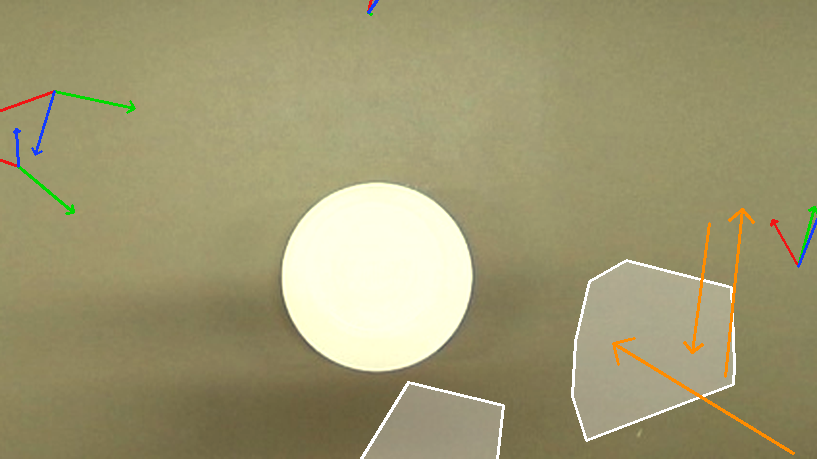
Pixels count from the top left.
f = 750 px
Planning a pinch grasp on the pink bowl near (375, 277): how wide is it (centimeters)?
approx. 13.3 cm
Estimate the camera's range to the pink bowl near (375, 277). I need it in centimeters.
approx. 52.7 cm
